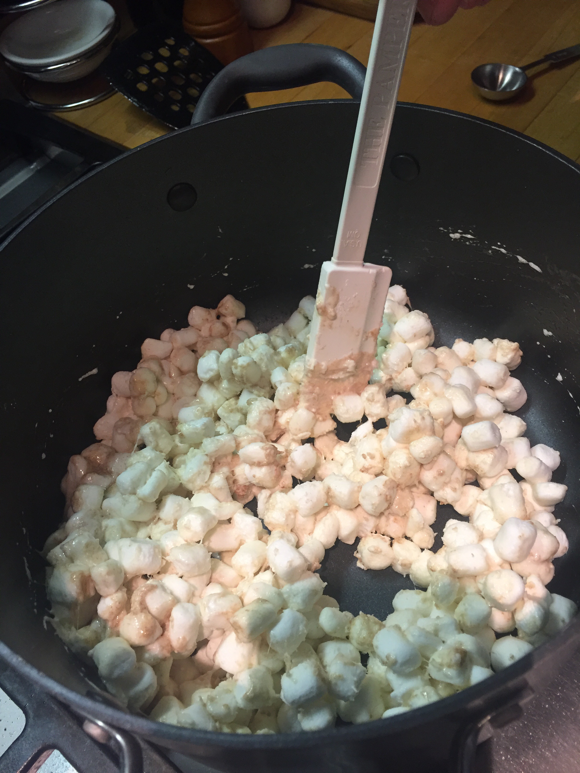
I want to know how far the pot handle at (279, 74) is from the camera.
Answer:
Approx. 0.410 metres.
